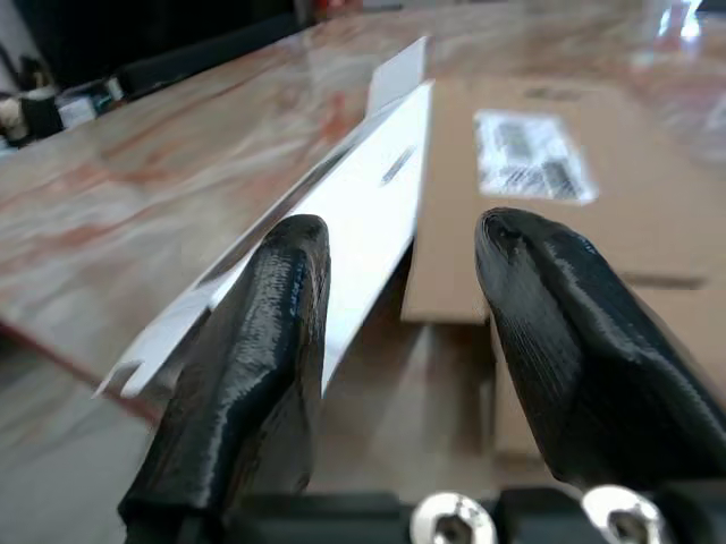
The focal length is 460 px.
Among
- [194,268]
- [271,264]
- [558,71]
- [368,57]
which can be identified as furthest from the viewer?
[368,57]

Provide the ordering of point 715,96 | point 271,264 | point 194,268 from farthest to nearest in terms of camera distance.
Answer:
1. point 715,96
2. point 194,268
3. point 271,264

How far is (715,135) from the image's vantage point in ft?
0.917

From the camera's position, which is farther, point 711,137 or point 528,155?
point 711,137

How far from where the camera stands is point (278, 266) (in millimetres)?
68

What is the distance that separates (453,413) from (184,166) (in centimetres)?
33.2

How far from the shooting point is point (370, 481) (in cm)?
14.0

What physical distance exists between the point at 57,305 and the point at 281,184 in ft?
0.514

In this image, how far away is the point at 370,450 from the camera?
0.485ft

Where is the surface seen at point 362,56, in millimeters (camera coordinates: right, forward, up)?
(6, 601, 278)

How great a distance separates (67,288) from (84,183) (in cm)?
18.3

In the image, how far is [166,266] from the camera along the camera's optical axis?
0.269 m

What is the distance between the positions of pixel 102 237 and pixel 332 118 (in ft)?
0.719

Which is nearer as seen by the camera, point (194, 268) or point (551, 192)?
point (551, 192)

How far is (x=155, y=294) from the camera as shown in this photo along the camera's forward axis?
24.8cm

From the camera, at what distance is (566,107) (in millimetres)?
258

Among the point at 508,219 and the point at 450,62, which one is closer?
the point at 508,219

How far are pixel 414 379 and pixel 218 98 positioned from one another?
51.3 cm

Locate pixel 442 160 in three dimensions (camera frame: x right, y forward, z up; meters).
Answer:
(0.038, 0.204, 0.048)

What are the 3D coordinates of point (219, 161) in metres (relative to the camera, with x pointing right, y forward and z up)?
(-0.117, 0.390, 0.091)

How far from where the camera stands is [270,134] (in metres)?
0.421

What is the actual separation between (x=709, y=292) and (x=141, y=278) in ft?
0.857

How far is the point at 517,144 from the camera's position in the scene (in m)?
0.219
